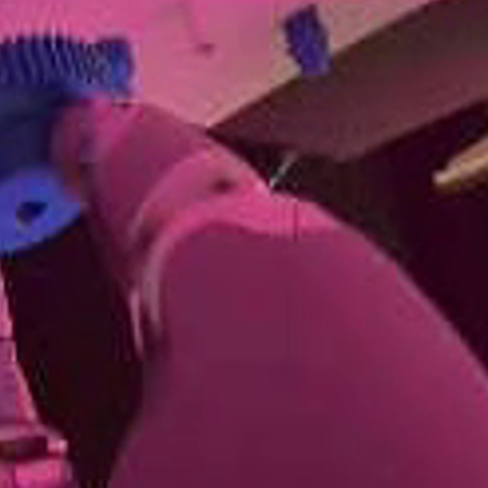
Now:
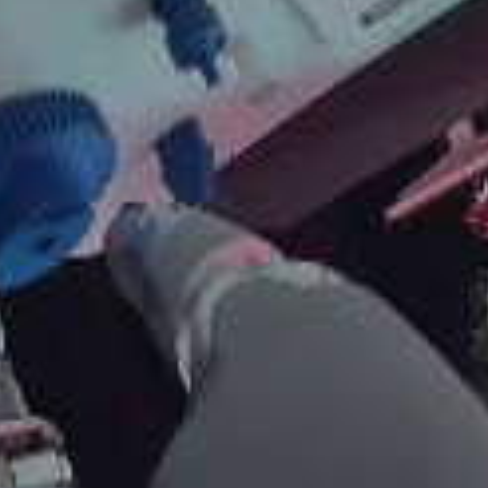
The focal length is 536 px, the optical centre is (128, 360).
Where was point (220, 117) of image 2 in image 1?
[334, 11]
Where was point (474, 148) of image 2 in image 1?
out of view
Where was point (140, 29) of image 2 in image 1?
out of view
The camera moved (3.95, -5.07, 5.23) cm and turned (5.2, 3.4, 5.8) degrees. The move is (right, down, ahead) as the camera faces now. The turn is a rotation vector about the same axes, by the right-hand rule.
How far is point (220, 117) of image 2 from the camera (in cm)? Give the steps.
Match in image 1: (334, 11)
Lens distortion: too large to triangulate
Depth by eye ≈ 20.4 cm
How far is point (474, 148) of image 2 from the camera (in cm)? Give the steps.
Match in image 1: out of view, so can't triangulate
Depth by eye ≈ 130.4 cm
